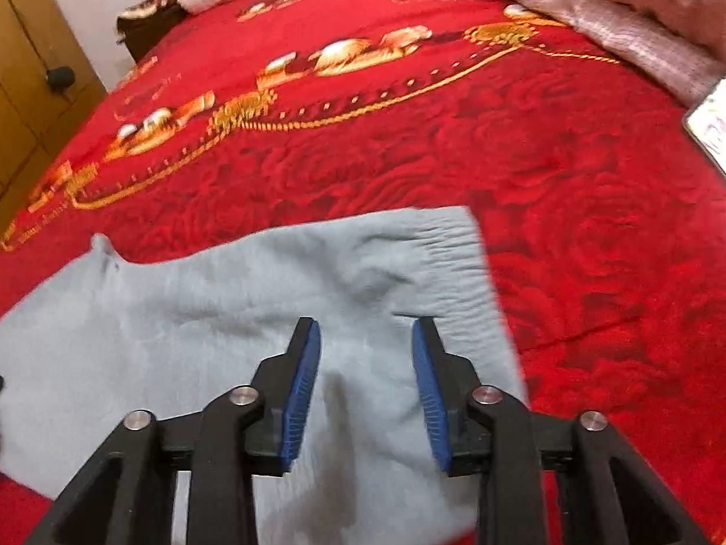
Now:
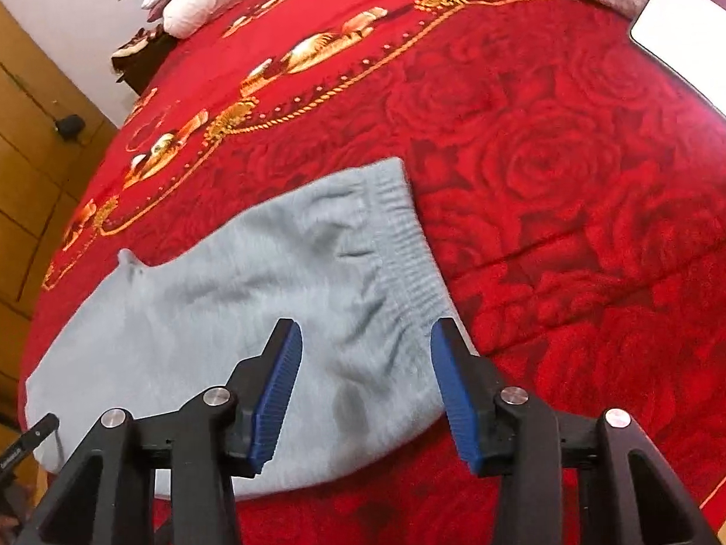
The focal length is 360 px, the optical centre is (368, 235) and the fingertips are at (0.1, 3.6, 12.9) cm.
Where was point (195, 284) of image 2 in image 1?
[188, 303]
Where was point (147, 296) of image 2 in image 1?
[121, 298]
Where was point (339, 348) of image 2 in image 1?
[387, 425]
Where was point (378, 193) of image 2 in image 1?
[447, 246]
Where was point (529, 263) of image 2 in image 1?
[587, 348]
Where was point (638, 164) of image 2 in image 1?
[687, 258]
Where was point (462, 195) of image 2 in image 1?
[525, 262]
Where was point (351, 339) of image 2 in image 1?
[403, 418]
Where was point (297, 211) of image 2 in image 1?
[345, 249]
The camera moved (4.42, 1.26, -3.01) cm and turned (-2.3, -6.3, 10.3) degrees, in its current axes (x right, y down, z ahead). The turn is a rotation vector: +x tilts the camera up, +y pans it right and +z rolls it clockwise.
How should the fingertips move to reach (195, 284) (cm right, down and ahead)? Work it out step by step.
In image 1: (188, 303)
Lens distortion: large, but it has little effect on this depth
With the camera's turn undone = (188, 303) rotated by (2.3, 6.3, -10.3) degrees = (249, 311)
Shift in x = 249 − 195 = 54 px
Pixels from centre = 249 − 368 = -119 px
Depth = (focal length × move right − pixels from centre × move ahead) / shift = (360 × 4.42 − (-119) × (-3.01)) / 54 = (1591.2 − 358.19) / 54 = 1233.01 / 54 = 22.8 cm
Right of the camera ≈ -12.0 cm
Down from the camera ≈ 3.4 cm
From the fingertips = (right, down, depth) − fingertips = (-12.0, 3.4, 22.8) − (0.1, 3.6, 12.9) = (-12.1, -0.2, 9.9) cm
Between the fingers? no
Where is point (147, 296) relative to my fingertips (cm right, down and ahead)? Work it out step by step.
In image 1: (121, 298)
Lens distortion: large, but it has little effect on this depth
With the camera's turn undone = (121, 298) rotated by (2.3, 6.3, -10.3) degrees = (189, 316)
Shift in x = 189 − 147 = 42 px
Pixels from centre = 189 − 368 = -179 px
Depth = (focal length × move right − pixels from centre × move ahead) / shift = (360 × 4.42 − (-179) × (-3.01)) / 42 = (1591.2 − 538.79) / 42 = 1052.41 / 42 = 25.1 cm
Right of the camera ≈ -18.1 cm
Down from the camera ≈ 5.0 cm
From the fingertips = (right, down, depth) − fingertips = (-18.1, 5.0, 25.1) − (0.1, 3.6, 12.9) = (-18.2, 1.4, 12.2) cm
Between the fingers? no
